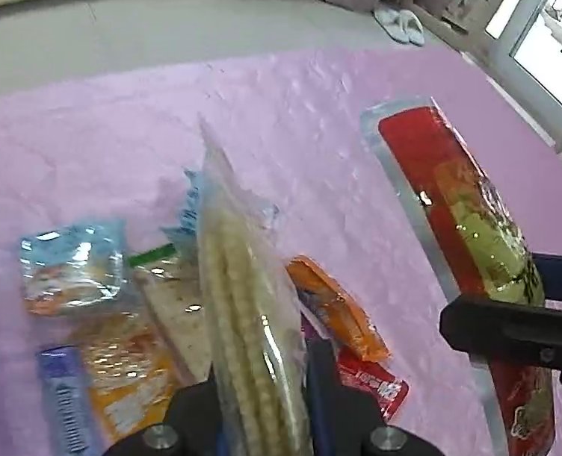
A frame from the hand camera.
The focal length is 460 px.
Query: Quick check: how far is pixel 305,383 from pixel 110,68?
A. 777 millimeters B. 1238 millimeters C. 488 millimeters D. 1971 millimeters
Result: B. 1238 millimeters
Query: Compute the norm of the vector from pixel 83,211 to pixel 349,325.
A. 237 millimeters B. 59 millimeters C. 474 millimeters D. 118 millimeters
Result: A. 237 millimeters
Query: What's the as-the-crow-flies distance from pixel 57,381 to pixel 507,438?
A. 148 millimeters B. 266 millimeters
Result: B. 266 millimeters
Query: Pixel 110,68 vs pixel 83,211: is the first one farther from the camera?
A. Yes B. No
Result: A. Yes
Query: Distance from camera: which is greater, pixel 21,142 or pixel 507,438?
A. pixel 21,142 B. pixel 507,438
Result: A. pixel 21,142
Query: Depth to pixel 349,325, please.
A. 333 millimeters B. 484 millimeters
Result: A. 333 millimeters
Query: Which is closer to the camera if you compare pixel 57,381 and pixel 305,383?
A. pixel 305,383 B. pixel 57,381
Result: A. pixel 305,383
